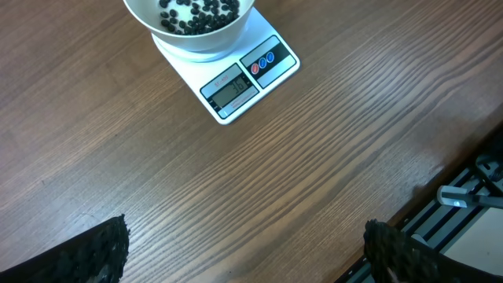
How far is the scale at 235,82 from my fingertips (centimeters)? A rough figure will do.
~29 cm
